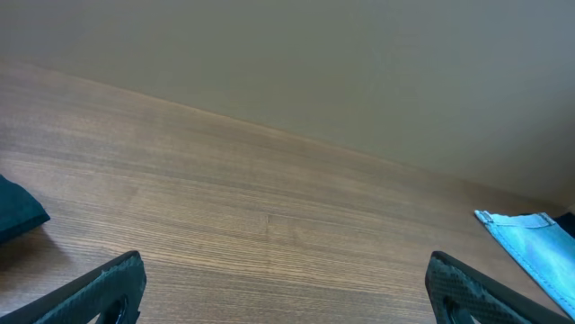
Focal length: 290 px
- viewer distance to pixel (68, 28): 19 inches
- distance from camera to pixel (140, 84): 21 inches
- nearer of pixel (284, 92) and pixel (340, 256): pixel (340, 256)
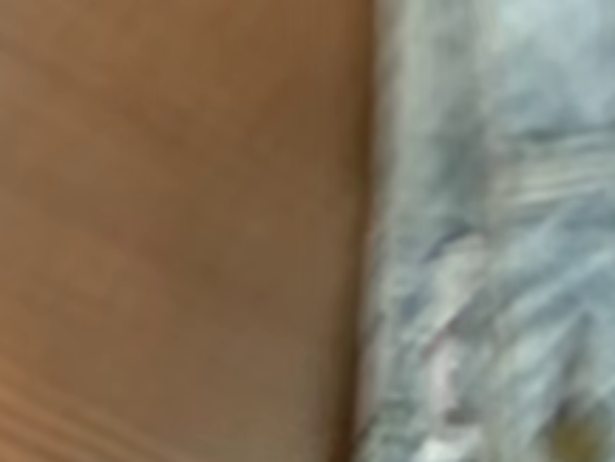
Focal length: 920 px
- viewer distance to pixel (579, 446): 9 inches
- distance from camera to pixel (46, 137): 6 inches
